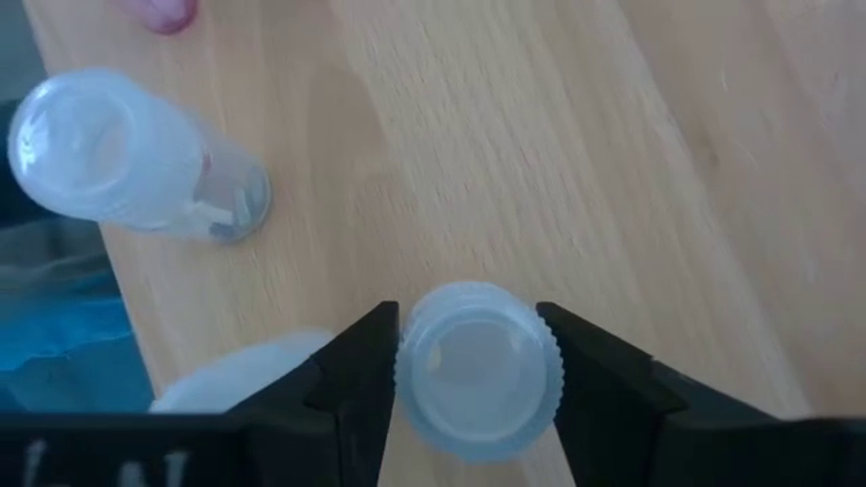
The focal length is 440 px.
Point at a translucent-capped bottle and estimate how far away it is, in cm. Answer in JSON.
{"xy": [476, 368], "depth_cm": 8.2}
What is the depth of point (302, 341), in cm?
14.3
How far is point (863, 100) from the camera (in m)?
0.187
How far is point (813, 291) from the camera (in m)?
0.185
